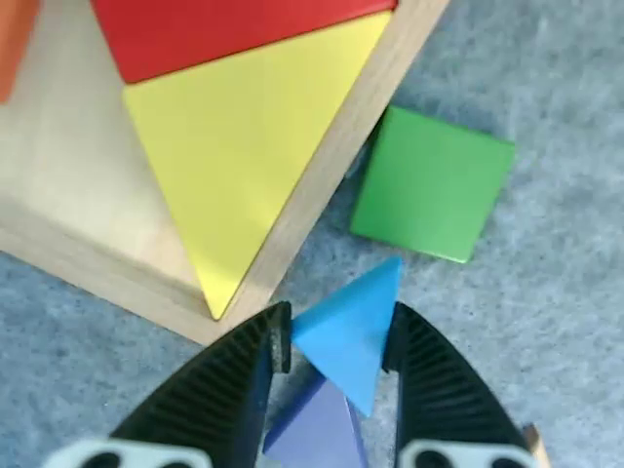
<question>How far is the blue triangle seen at (x=351, y=327) to the red triangle seen at (x=225, y=29)?</question>
<answer>Around 7.8 cm.</answer>
<question>Distance between the green square seen at (x=431, y=184) and the yellow triangle seen at (x=235, y=146) please</question>
<answer>Around 5.3 cm.</answer>
<question>How broad is the green square?</question>
<answer>Around 3.6 cm.</answer>
